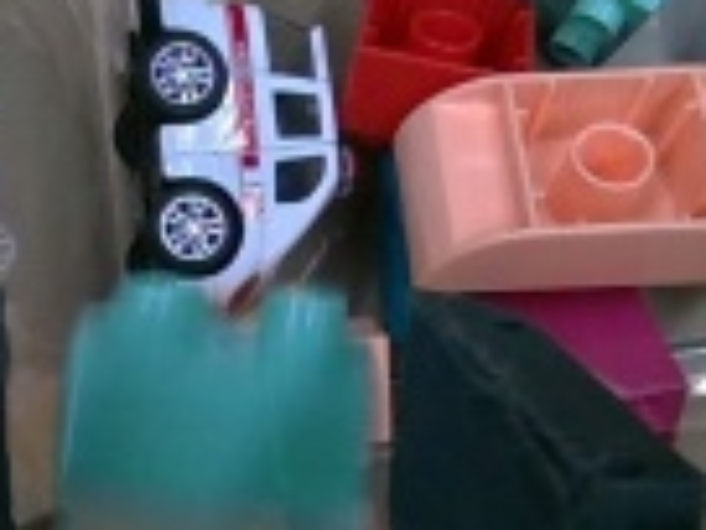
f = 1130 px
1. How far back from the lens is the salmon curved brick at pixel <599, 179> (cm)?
19.7 cm from the camera.
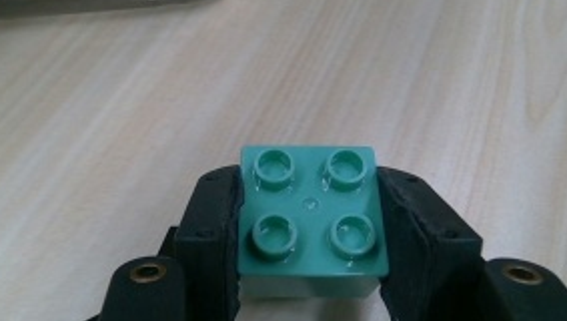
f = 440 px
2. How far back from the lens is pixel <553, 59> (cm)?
17.1 cm from the camera.
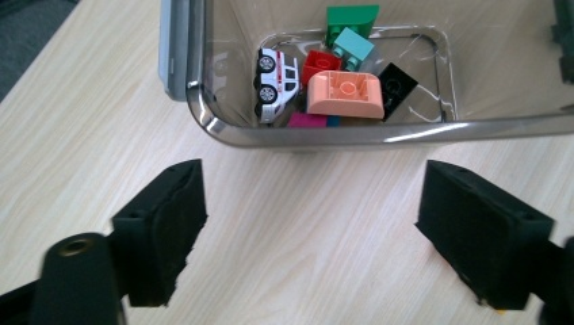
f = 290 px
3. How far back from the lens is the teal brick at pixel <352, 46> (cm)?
26.2 cm from the camera.
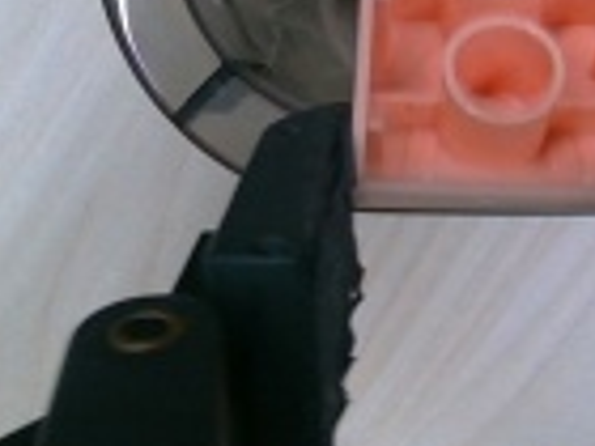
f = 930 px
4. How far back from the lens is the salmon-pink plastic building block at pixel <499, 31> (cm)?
9.7 cm from the camera.
